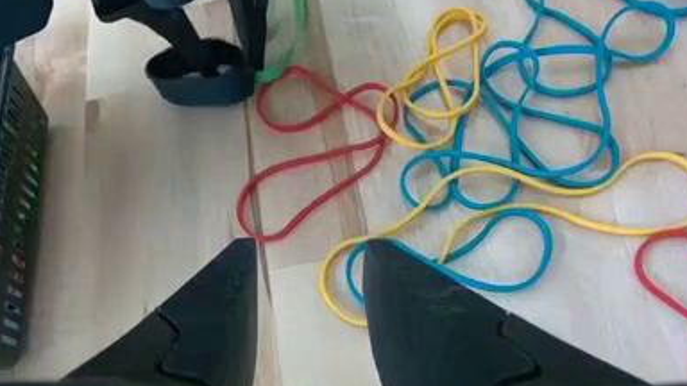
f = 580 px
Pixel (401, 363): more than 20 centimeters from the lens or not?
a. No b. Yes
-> a
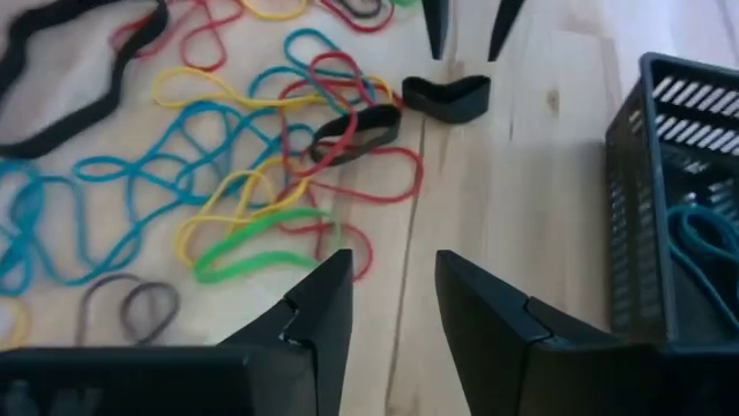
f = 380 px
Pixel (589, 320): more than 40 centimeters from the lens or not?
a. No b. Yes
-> a
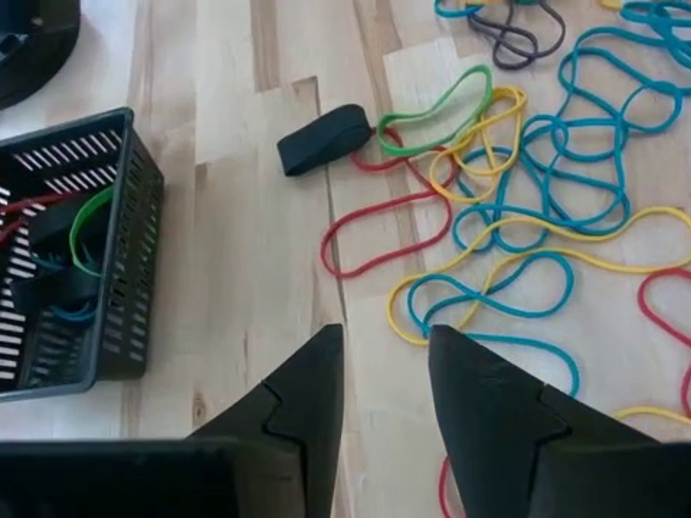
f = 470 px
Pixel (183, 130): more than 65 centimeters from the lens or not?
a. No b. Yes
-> a
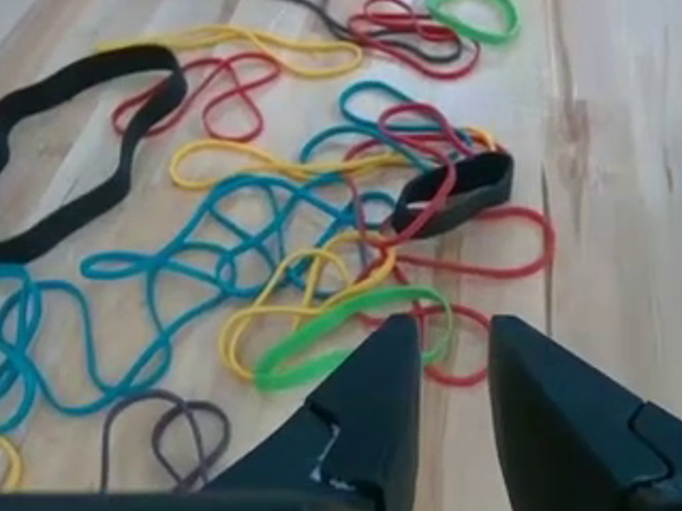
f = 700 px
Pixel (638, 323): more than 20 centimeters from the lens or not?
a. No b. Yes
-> b
